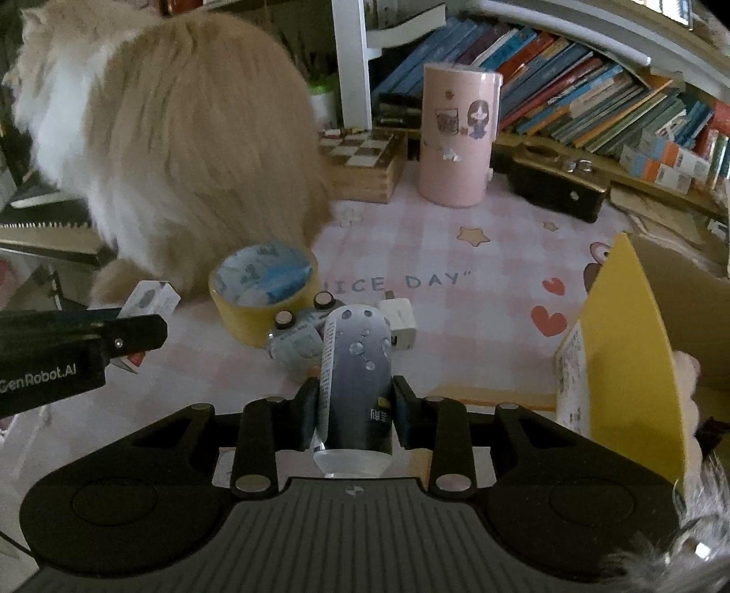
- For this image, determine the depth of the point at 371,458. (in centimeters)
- The point at 371,458 is at a depth of 10.4 cm.
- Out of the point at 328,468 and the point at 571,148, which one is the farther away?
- In this photo, of the point at 328,468 and the point at 571,148, the more distant one is the point at 571,148.
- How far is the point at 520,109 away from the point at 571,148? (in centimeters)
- The actual distance between the point at 520,109 and the point at 571,148 is close to 10.9 cm.
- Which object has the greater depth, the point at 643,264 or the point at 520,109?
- Depth comparison of the point at 643,264 and the point at 520,109: the farther is the point at 520,109.
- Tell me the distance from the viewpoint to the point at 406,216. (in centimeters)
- The range from the camera to the point at 406,216 is 36.4 cm.
